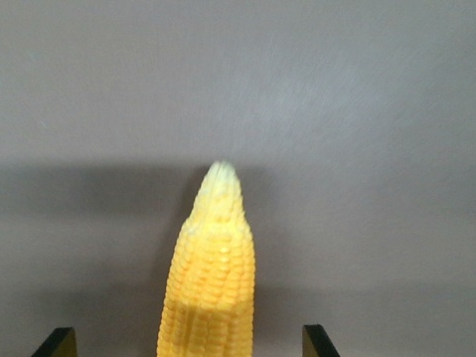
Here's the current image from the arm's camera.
<question>How much space is there between your fingertips and the yellow tapered corn cob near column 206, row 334, in cm?</question>
<answer>0.7 centimeters</answer>
